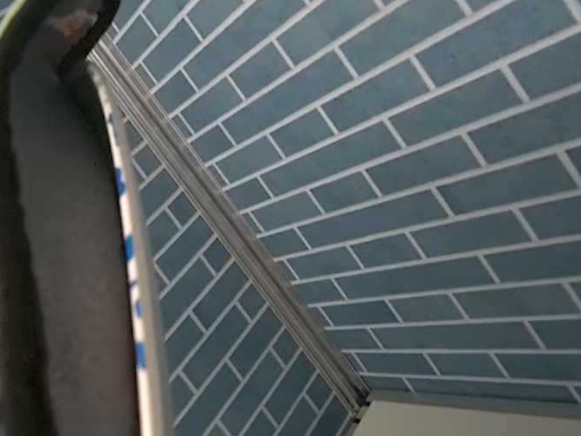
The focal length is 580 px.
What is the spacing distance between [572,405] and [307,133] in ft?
1.23

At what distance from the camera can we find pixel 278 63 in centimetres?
62.5

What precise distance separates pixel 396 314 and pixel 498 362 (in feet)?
0.38

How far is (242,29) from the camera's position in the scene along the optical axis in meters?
0.62

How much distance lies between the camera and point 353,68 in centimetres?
58.1

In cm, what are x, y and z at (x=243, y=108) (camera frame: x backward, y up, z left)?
(-69.7, 12.2, 5.9)

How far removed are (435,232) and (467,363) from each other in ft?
0.61

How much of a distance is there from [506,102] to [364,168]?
16.6 cm

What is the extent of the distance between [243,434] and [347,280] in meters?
0.24

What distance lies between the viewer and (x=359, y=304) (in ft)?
2.67

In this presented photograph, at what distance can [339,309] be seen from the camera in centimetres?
84.6

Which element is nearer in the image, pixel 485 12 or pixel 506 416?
pixel 485 12

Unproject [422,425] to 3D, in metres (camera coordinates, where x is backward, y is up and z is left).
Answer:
(-0.789, -0.232, -0.148)

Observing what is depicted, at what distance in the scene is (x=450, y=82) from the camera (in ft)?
1.77

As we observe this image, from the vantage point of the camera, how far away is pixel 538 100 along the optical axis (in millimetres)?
514

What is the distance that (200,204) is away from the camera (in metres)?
0.81

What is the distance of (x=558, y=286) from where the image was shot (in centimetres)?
62.5

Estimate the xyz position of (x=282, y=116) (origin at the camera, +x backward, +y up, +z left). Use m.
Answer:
(-0.671, 0.108, 0.013)

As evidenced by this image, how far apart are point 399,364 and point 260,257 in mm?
222
